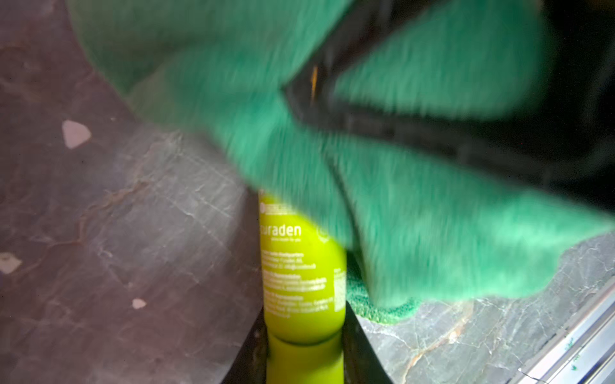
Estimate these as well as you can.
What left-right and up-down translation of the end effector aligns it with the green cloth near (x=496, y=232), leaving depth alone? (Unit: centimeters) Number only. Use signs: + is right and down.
5.9, -4.7

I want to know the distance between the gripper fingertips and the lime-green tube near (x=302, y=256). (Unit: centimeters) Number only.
3.7

